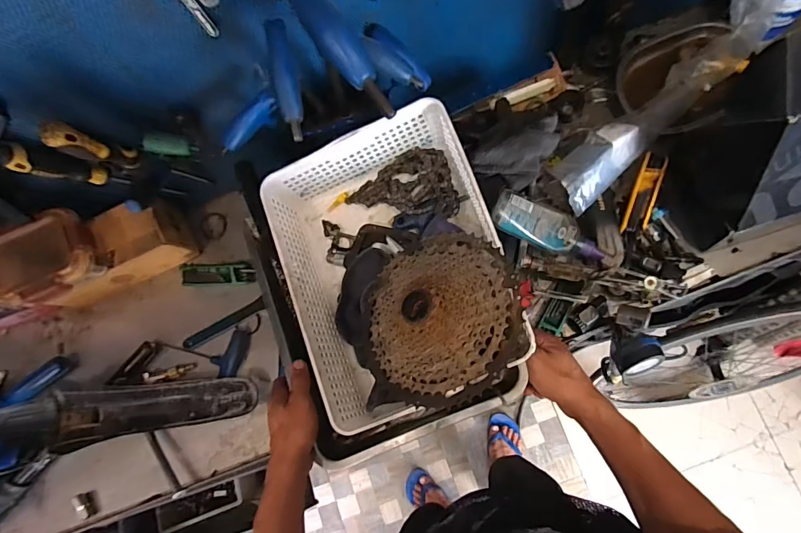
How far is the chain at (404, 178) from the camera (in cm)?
55.6
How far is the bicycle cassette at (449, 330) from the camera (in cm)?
44.9
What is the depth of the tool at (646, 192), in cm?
62.2
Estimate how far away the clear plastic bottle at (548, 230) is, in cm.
59.3
